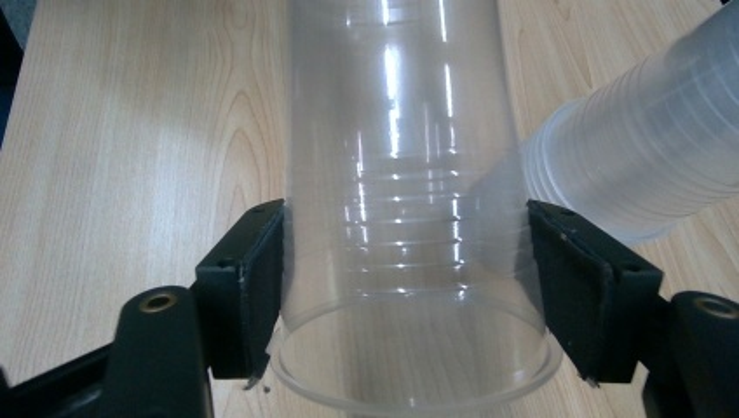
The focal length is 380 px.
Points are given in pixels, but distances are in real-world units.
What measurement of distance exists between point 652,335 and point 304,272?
0.192 feet

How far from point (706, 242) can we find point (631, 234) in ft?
0.63

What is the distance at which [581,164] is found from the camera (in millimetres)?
151

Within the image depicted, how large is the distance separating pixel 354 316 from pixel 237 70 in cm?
22.8

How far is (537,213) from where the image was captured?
0.248 feet

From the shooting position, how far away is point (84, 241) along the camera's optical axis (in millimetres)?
200

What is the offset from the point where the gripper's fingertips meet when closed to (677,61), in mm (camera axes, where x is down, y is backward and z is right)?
(-53, -7, 89)

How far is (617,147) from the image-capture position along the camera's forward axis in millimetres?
136

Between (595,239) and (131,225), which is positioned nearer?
(595,239)

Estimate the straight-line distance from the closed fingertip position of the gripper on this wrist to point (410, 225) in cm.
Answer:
3.5

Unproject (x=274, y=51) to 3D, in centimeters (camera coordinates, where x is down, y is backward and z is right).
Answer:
(-11.0, -26.4, -6.6)

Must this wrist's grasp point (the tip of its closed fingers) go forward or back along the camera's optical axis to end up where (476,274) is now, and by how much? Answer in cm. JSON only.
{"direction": "back", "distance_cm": 3.7}

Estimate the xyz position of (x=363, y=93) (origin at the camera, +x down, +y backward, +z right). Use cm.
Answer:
(-2.7, -8.8, -0.1)

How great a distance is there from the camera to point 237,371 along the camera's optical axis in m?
0.06

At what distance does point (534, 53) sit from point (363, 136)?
0.29m

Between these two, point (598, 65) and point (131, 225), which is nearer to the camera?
point (131, 225)

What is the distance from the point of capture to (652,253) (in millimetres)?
269

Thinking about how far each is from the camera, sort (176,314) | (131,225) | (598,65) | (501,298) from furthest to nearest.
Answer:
(598,65) > (131,225) > (501,298) > (176,314)

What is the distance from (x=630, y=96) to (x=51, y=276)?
0.890 feet

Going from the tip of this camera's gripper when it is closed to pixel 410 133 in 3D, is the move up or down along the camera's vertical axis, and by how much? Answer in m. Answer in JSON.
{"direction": "up", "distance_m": 0.023}

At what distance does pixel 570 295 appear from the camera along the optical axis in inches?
2.52

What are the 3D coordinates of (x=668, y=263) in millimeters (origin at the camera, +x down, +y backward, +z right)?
(40, -268, 214)

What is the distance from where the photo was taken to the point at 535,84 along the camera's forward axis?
11.93 inches

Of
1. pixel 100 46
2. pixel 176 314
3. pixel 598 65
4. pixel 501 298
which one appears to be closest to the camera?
pixel 176 314

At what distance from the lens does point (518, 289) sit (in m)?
0.07

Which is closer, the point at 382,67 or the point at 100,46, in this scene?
the point at 382,67

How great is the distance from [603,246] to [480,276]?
0.02 m
